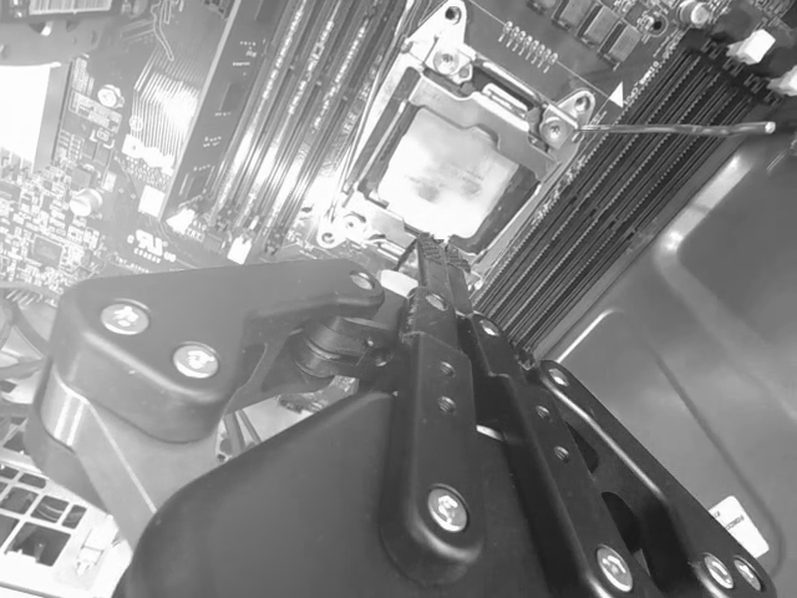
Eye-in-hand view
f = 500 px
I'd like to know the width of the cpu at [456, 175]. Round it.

4 centimetres

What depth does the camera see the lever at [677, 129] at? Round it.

13 centimetres

